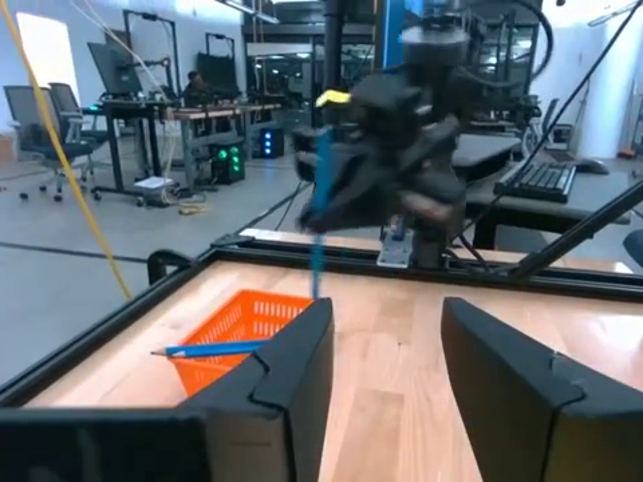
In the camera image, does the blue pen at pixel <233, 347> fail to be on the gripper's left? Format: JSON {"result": "no"}
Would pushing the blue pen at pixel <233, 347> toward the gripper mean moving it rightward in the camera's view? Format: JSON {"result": "yes"}
